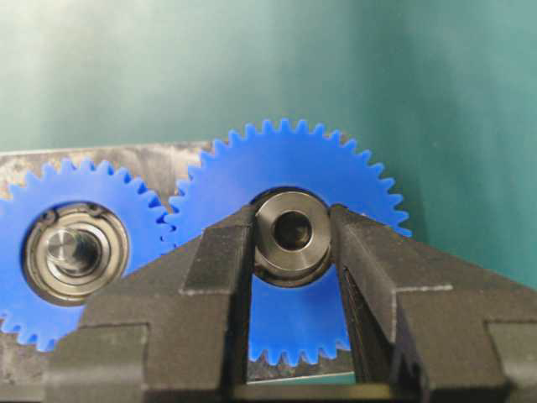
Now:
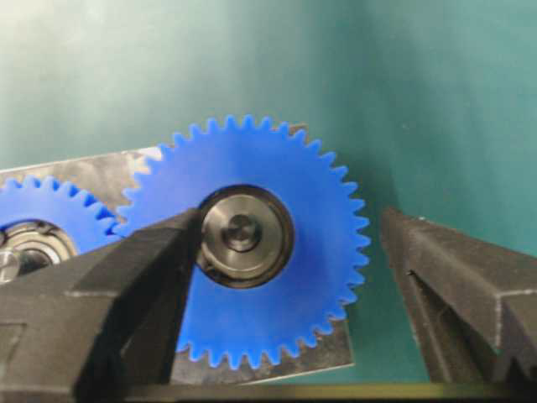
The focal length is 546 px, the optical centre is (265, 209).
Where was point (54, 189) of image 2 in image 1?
[109, 173]
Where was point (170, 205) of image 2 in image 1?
[222, 200]
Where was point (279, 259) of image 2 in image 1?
[324, 260]
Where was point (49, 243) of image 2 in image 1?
[99, 226]
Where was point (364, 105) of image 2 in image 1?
[399, 120]
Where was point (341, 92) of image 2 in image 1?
[377, 105]
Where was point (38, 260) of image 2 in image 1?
[89, 241]
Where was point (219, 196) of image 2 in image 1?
[270, 194]
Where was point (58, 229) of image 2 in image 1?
[110, 213]
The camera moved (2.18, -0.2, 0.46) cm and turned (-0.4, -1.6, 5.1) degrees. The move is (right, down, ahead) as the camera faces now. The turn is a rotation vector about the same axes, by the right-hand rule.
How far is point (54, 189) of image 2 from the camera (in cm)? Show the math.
Same point in image 1: (109, 173)
Lens distortion: small
Corrected for the turn = (109, 173) rotated by (0.4, 1.6, -5.1) degrees = (123, 183)
Disparity in x = 123 - 54 = 69 px
Pixels from centre = 123 - 265 = -142 px
Depth = (focal length × move right - pixels from centre × move ahead) / disparity = (546 × 2.18 - (-142) × 0.46) / 69 = (1190.28 - (-65.32)) / 69 = 1255.6 / 69 = 18.2 cm
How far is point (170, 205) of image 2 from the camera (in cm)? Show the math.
Same point in image 1: (222, 200)
Lens distortion: small
Corrected for the turn = (222, 200) rotated by (0.4, 1.6, -5.1) degrees = (236, 199)
Disparity in x = 236 - 170 = 66 px
Pixels from centre = 236 - 265 = -29 px
Depth = (focal length × move right - pixels from centre × move ahead) / disparity = (546 × 2.18 - (-29) × 0.46) / 66 = (1190.28 - (-13.34)) / 66 = 1203.62 / 66 = 18.2 cm
